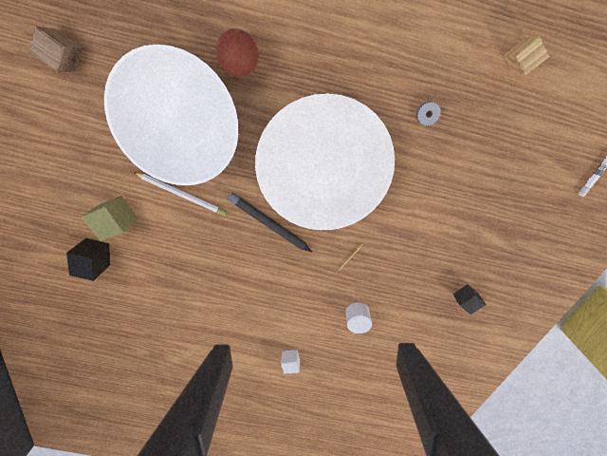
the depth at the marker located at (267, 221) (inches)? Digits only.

16.0

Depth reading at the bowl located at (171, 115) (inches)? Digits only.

13.9

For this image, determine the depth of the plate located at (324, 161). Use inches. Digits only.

14.6

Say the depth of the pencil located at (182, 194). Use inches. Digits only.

15.6

